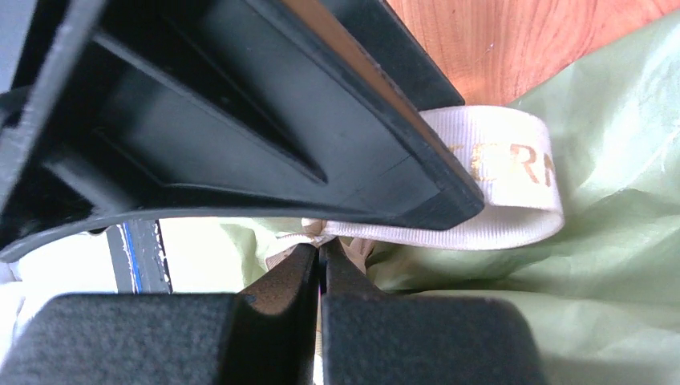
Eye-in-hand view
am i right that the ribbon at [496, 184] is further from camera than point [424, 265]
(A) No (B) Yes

(A) No

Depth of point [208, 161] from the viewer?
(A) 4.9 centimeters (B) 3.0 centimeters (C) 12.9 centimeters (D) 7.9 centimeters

(D) 7.9 centimeters

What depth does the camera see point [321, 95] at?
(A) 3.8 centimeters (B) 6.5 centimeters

(B) 6.5 centimeters

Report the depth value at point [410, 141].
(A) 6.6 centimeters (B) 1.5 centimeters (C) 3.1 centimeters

(A) 6.6 centimeters

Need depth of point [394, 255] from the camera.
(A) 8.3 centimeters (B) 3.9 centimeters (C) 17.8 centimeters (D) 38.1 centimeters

(C) 17.8 centimeters

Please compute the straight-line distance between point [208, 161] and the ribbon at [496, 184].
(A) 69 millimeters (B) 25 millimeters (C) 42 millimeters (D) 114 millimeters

(A) 69 millimeters

